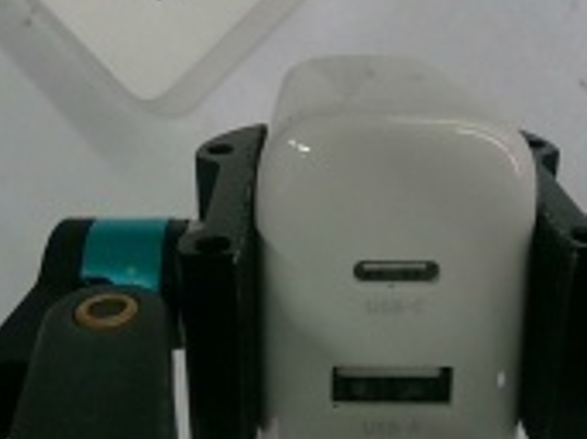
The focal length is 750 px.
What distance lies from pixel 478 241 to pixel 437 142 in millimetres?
12

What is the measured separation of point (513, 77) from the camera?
24.4cm

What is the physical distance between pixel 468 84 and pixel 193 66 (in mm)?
92

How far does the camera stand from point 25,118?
25.7cm

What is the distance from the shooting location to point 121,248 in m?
0.09

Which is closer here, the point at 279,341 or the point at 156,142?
the point at 279,341

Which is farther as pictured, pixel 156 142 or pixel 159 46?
pixel 156 142

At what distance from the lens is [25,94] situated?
0.844ft

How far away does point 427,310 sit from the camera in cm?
8.5

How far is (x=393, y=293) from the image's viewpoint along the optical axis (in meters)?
0.08

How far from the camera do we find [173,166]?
0.25 m

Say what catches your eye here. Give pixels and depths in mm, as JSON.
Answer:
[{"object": "white USB charger", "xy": [393, 327], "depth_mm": 85}]

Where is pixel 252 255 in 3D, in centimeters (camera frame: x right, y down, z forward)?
(-0.5, 0.4, 8.4)

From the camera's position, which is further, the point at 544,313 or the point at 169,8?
the point at 169,8

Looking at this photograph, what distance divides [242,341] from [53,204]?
0.19 m

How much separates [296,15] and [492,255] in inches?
7.27

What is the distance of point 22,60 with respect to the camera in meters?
0.26

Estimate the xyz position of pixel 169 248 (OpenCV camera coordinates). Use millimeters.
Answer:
(-14, 3, 86)
